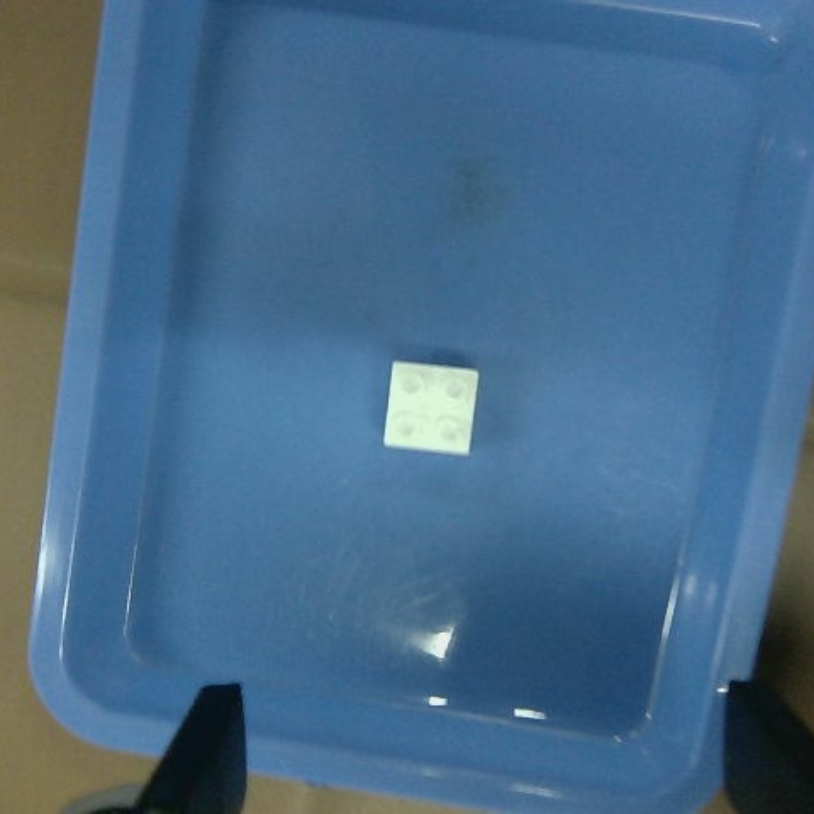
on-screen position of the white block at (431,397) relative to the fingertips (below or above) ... above
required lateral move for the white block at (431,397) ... left
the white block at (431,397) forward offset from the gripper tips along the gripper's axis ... 0.16 m
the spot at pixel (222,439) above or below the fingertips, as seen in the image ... above
